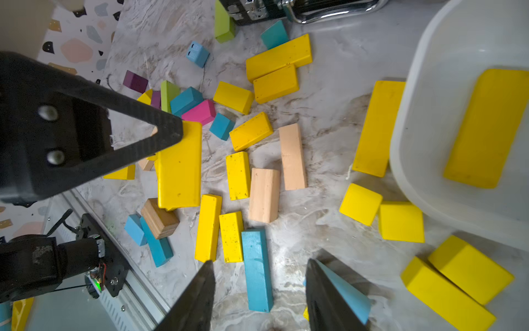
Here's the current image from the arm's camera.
Alignment to the blue bar at column 256, row 272, two components please: lateral and vertical. (Unit: inches) -> 0 inches left and 5 inches down
